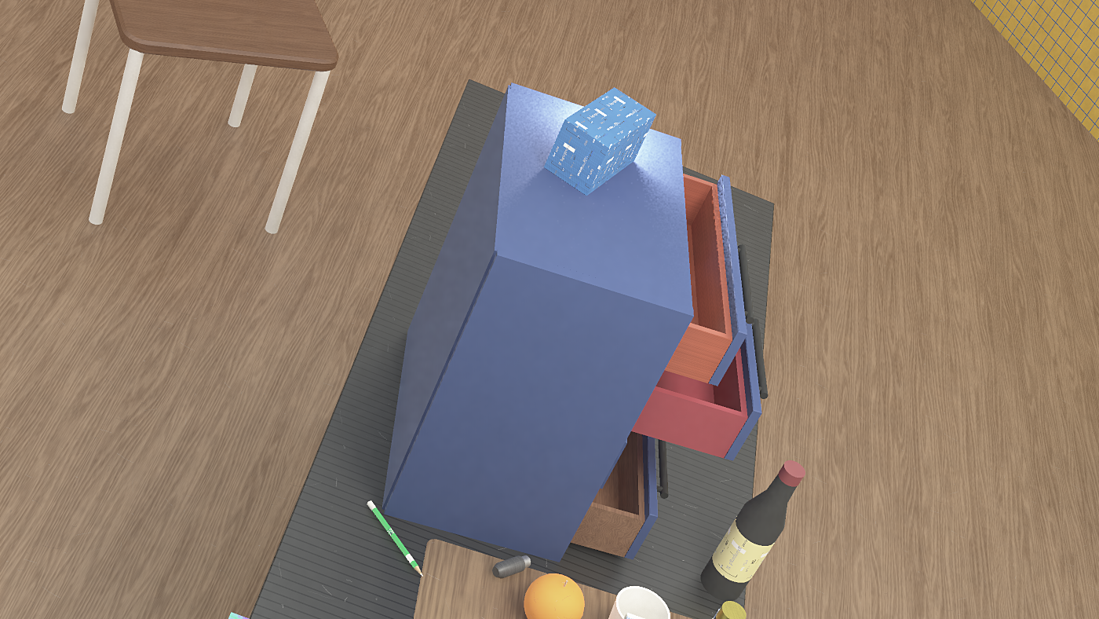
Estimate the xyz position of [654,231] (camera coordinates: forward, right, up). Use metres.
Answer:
(2.009, 0.128, 0.095)

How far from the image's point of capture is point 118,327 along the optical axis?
3197 millimetres

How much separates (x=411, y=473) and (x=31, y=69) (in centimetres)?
206.7

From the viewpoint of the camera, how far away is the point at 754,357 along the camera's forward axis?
2105 millimetres

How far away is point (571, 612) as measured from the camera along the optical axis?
6.628 feet

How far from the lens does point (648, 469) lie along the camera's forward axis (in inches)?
86.68

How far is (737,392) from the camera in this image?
81.56 inches

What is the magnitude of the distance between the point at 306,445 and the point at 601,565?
109.5cm

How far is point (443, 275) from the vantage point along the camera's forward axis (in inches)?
87.15

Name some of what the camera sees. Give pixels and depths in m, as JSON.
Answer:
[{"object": "plug", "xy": [511, 566], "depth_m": 2.095}, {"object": "pencil", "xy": [394, 536], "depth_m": 2.079}]

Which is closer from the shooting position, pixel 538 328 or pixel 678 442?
pixel 538 328

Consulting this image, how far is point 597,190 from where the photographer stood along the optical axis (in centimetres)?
203.2

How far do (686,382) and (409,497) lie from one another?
0.39 metres

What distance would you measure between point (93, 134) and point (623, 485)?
1858 millimetres

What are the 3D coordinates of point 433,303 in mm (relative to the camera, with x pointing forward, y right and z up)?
(2221, -156, 8)

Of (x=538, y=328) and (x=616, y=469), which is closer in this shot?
(x=538, y=328)

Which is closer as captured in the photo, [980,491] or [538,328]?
[538,328]

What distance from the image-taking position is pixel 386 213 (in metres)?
3.79
